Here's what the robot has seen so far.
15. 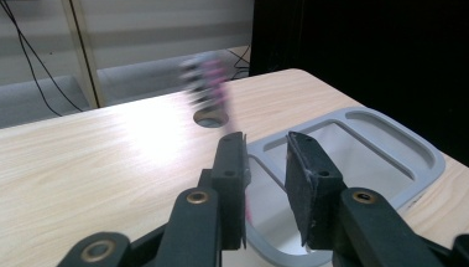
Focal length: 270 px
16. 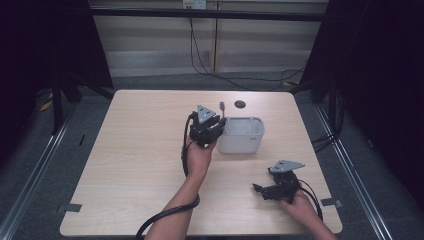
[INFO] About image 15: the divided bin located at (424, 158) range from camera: 7.0 inches
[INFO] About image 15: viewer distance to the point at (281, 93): 18.1 inches
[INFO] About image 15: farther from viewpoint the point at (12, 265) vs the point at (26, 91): The point at (26, 91)
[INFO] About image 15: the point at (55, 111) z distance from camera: 54.0 inches
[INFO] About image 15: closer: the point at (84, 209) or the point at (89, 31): The point at (84, 209)
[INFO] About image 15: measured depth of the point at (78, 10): 45.6 inches
